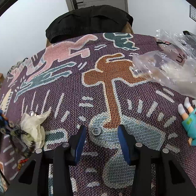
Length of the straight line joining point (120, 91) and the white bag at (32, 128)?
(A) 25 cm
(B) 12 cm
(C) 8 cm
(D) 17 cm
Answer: D
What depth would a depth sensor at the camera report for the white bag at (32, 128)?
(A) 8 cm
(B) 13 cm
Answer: B
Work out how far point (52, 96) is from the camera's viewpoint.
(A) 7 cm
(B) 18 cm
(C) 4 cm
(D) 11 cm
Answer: B
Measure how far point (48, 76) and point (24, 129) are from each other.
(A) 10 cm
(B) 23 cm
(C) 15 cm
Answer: C
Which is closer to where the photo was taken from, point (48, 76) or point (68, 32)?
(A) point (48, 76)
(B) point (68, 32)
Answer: A
